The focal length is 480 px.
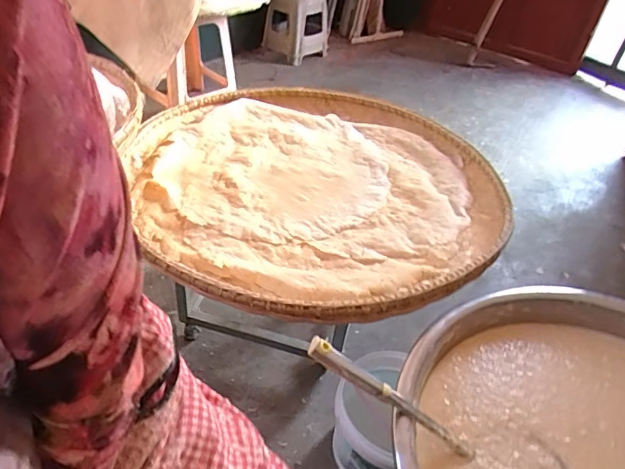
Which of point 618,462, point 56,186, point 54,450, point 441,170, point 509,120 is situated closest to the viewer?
point 56,186

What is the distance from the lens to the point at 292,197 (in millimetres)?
1010

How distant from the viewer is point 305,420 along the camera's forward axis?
1.021m

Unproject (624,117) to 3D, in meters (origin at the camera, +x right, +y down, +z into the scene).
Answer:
(1.322, -0.497, 2.126)

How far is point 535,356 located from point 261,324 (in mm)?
642

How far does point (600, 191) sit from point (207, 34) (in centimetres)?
180.9

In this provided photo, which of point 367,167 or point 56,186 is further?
point 367,167

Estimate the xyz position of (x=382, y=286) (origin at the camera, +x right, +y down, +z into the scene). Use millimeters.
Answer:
(114, 85, 790)

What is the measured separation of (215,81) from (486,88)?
4.298ft

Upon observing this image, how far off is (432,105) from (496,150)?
441 millimetres

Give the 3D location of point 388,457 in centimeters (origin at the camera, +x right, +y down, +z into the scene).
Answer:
(12.6, 37.3, 79.7)

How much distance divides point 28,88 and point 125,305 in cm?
14.6

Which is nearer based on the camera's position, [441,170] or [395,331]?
[441,170]

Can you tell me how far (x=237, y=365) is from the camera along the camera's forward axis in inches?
44.44

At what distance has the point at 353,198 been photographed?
1016 millimetres

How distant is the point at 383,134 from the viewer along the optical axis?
1.217 meters

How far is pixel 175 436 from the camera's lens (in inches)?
16.58

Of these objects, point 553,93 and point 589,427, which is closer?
point 589,427

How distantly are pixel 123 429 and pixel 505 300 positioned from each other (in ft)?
2.122

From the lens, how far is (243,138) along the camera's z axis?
1170 mm

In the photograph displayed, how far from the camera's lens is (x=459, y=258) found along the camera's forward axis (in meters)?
0.877

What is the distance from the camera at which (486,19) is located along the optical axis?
2.428 meters

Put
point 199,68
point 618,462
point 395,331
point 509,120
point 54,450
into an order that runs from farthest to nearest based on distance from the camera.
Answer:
1. point 199,68
2. point 509,120
3. point 395,331
4. point 618,462
5. point 54,450
